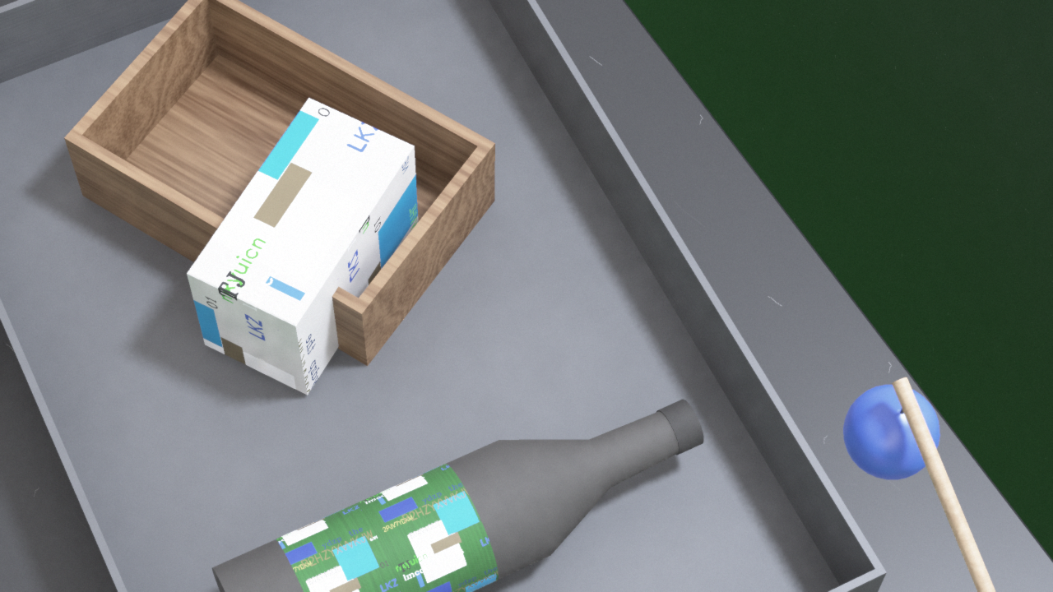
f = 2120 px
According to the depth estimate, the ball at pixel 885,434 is 0.87 m from the camera.
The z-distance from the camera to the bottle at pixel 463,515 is 1.23 m.
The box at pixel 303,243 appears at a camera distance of 1.29 m.
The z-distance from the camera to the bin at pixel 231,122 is 1.44 m.
